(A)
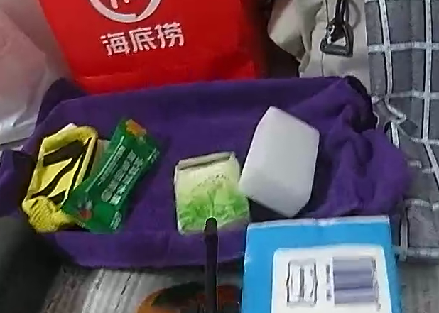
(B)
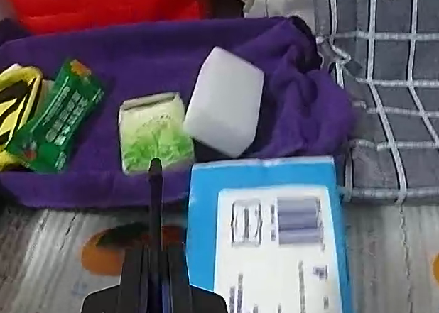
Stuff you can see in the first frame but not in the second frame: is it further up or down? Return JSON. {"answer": "up"}
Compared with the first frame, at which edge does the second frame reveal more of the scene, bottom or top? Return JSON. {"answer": "bottom"}
